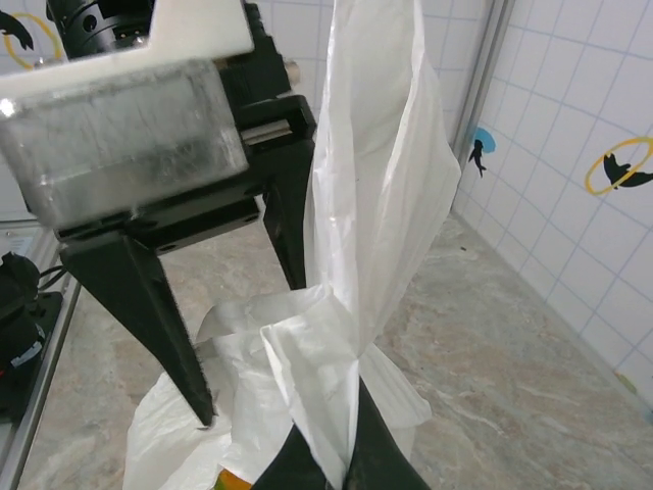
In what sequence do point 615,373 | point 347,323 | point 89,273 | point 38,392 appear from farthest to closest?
point 615,373 > point 38,392 > point 89,273 > point 347,323

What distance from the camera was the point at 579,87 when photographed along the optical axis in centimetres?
59.7

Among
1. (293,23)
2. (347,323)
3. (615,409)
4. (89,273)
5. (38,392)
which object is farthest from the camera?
(293,23)

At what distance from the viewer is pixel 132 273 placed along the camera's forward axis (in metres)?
0.13

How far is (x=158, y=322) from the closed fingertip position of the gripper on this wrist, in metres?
0.07

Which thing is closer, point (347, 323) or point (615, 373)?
point (347, 323)

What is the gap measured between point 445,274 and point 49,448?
598 millimetres

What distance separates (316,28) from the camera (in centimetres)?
66.3

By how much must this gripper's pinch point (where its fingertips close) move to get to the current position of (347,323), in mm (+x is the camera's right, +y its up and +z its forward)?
(2, 16, 3)

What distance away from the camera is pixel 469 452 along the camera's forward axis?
0.44 meters

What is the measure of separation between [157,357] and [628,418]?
594 mm

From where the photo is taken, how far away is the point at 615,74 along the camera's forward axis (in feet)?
1.78

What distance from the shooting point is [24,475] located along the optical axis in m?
0.38

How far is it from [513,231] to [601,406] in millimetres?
341

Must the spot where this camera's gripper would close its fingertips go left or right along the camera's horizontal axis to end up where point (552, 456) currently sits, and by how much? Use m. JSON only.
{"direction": "right", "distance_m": 0.250}

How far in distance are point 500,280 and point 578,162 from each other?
226 mm

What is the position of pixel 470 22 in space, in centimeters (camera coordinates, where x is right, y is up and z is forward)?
(25.7, 40.8, 72.5)

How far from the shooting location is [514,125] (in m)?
0.73

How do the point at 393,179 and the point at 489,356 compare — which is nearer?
the point at 393,179

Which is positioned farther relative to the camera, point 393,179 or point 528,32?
point 528,32

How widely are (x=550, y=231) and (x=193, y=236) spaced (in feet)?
2.18

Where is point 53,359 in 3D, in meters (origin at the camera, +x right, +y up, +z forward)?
(-0.343, -0.142, 0.490)

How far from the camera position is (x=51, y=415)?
0.43 metres

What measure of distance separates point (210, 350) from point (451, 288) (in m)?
0.58

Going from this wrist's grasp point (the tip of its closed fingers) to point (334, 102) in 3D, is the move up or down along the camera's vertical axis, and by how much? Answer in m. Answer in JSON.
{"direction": "up", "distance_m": 0.072}

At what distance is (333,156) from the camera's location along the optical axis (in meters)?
0.10

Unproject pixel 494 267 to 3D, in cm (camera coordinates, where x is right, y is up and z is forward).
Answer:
(30.2, -4.1, 73.5)
